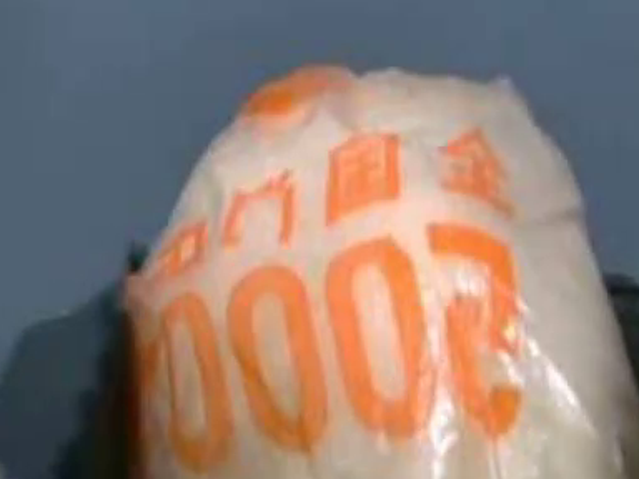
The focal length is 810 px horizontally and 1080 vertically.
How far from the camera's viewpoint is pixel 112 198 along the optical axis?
6.15 inches

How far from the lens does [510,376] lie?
3.40 inches

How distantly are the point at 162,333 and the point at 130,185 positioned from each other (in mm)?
66

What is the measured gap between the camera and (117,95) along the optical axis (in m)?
0.171

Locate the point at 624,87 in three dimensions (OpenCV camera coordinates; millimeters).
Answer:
(68, -25, 185)

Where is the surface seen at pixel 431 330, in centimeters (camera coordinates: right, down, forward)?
(1.2, 0.7, 8.6)

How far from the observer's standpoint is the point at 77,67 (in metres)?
0.174

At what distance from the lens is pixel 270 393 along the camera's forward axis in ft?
0.290

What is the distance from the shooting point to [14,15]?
18.1cm

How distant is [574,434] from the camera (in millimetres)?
87

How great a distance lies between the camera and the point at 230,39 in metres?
0.183

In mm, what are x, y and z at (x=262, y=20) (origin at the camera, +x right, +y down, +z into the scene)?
(-13, -37, 187)

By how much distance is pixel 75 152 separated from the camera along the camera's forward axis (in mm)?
162

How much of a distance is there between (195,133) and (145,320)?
7.0 cm
